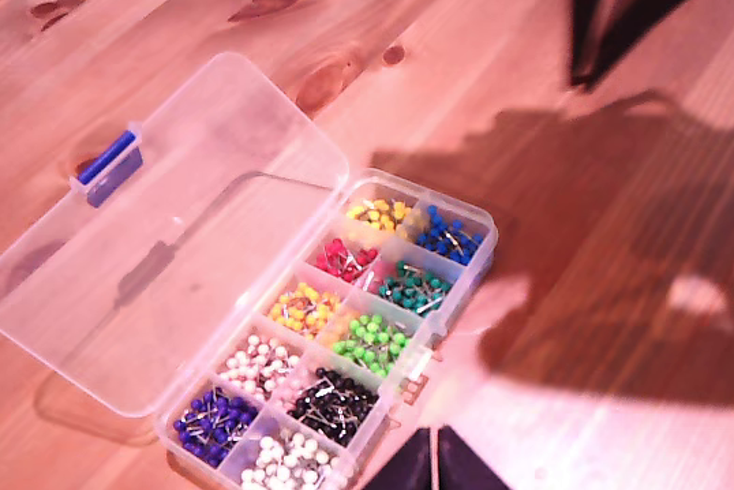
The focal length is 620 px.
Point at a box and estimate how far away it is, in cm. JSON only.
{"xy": [165, 257], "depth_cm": 25.5}
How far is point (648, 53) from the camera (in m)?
0.285
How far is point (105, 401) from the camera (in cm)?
22.1
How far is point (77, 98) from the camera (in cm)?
31.4
